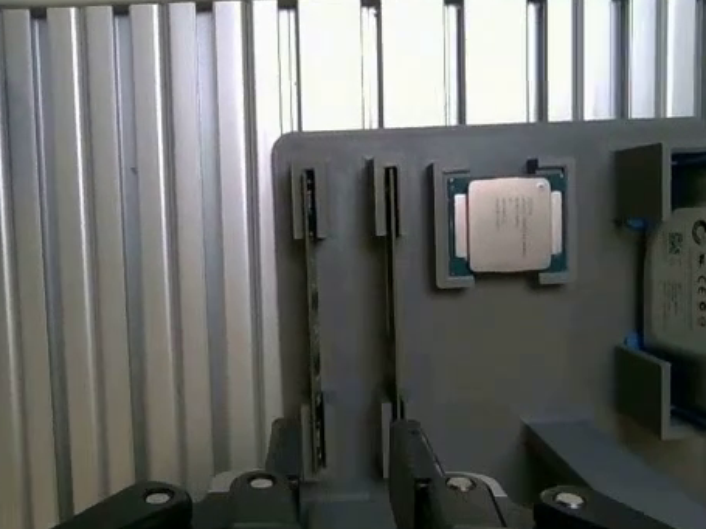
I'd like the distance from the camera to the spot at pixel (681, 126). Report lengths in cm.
30.4 cm

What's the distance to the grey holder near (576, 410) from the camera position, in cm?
30.7 cm

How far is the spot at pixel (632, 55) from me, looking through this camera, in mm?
305 mm

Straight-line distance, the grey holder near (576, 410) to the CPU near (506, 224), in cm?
10.0 cm

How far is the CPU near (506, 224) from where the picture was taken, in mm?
283 mm

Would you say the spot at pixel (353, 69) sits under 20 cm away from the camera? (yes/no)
no

